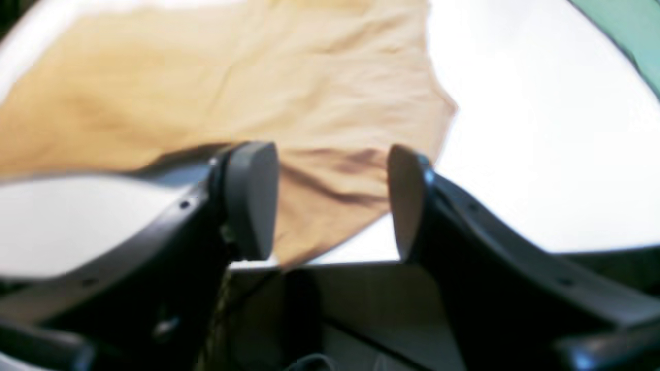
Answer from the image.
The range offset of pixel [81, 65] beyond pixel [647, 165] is 13.1 centimetres.
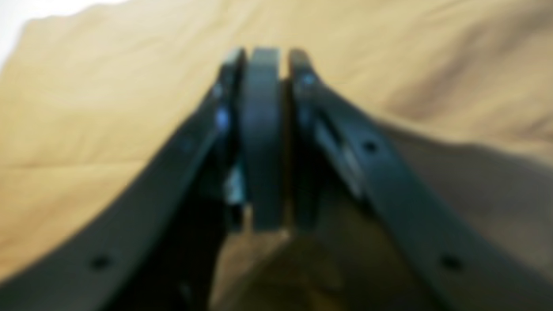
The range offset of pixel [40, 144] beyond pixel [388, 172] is 31.6 centimetres.
